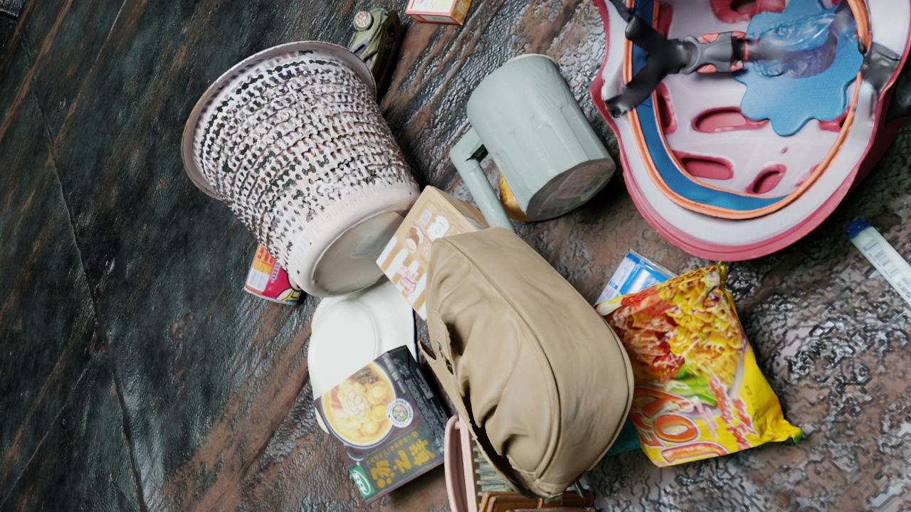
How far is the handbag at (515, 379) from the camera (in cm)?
47.6
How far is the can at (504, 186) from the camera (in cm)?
60.2
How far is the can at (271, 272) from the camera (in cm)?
80.0
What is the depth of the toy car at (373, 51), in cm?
77.7
